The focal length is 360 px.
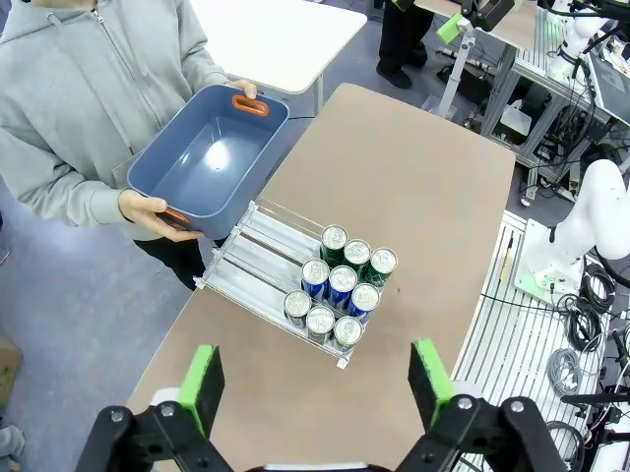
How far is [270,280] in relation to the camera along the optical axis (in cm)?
78.1

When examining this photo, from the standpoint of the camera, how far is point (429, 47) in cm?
259.6

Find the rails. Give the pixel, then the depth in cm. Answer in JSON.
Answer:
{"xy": [255, 250], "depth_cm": 81.2}

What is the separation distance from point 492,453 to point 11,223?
2.87 metres

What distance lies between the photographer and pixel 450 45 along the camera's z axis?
261.0cm

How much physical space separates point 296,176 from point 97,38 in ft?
1.93

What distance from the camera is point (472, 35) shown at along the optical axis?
1.41m

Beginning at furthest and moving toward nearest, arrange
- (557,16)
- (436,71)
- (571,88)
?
(436,71)
(557,16)
(571,88)

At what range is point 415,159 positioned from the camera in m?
0.93

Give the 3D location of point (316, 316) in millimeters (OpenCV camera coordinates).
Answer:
(0, 140, 629)

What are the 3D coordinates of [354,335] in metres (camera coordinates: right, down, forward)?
(0.069, 0.173, 0.613)

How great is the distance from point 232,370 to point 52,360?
1.55m

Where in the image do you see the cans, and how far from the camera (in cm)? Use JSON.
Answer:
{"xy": [342, 283], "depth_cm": 63.5}

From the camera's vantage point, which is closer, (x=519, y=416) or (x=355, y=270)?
(x=519, y=416)

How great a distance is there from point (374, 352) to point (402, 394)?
110 mm

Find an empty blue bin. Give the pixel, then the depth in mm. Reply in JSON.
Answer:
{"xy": [201, 161], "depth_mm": 672}

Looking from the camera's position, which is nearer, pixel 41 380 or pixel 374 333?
pixel 374 333

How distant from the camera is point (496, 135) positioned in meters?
1.96

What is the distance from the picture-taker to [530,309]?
0.89m

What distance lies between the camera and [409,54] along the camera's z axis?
2.16 metres
